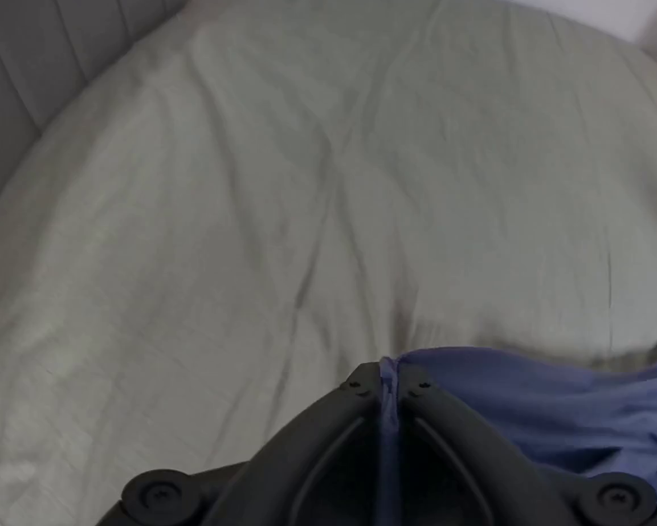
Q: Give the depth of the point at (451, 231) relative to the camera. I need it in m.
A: 0.248 m from the camera.
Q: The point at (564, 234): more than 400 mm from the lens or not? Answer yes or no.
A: no
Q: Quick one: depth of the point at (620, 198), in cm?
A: Approximately 24.6 cm.
